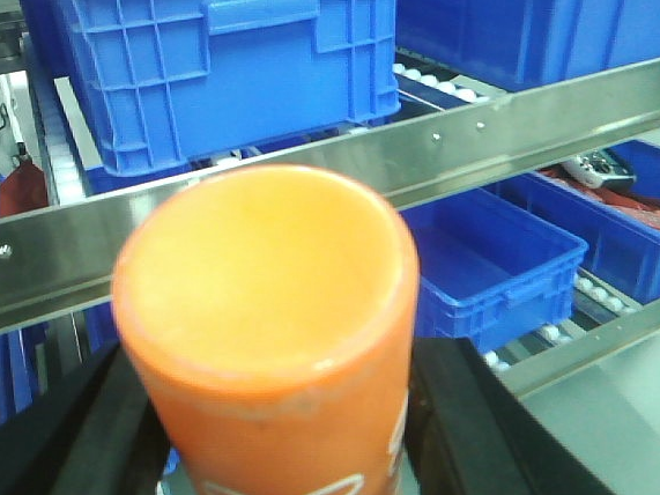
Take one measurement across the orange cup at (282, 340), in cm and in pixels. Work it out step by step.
True span ≈ 4.1 cm
Opposite edges: (123, 340), (410, 340)
Span in the image = 410 - 123 = 287 px
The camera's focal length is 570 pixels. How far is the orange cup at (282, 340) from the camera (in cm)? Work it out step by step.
Depth = focal length · true span / span in the image = 570 · 4.1 / 287 = 8.1 cm
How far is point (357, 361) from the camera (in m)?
0.073
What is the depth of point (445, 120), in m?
0.557
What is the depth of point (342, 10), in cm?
56.6
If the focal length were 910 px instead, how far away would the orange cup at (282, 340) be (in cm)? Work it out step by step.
Depth = focal length · true span / span in the image = 910 · 4.1 / 287 = 13.0 cm
